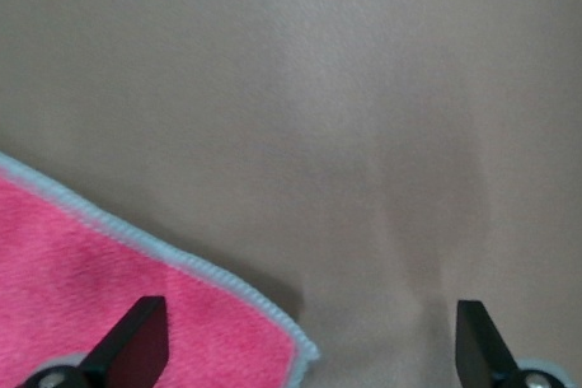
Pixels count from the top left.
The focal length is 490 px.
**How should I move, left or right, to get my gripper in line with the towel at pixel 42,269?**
It's left for the towel at pixel 42,269.

